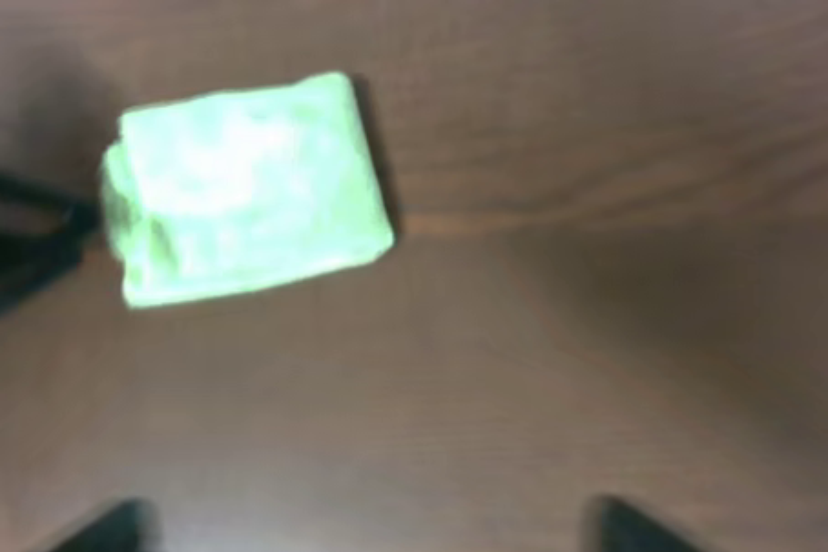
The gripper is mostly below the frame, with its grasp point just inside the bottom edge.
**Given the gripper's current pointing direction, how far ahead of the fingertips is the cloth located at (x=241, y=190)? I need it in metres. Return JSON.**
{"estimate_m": 0.245}

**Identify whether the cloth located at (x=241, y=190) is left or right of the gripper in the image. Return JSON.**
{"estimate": "left"}

